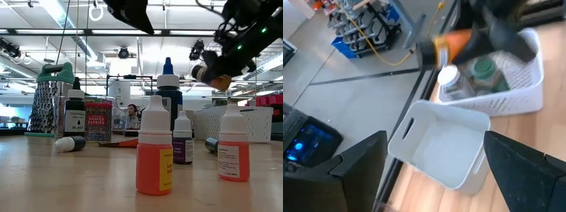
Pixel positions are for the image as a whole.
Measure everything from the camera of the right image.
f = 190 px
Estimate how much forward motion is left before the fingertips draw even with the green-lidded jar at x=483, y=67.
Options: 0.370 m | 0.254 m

0.254 m

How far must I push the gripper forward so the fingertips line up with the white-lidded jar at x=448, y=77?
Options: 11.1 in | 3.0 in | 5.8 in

11.1 in

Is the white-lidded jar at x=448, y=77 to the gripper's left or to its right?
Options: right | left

right

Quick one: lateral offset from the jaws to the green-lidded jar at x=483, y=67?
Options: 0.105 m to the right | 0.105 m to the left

0.105 m to the right

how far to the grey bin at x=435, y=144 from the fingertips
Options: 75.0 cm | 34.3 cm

34.3 cm

